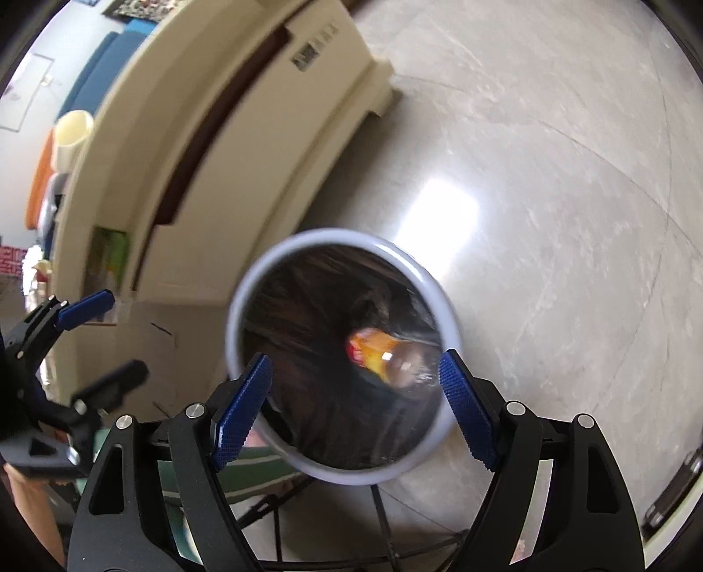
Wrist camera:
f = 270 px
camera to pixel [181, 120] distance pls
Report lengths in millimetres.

214 millimetres.

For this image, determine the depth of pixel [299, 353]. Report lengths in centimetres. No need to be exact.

31 centimetres.

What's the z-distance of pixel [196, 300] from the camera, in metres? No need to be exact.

0.38 metres.

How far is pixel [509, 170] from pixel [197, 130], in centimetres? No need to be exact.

48 centimetres.

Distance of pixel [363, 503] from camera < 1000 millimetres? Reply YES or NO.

YES.

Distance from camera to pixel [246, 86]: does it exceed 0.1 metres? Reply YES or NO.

YES.

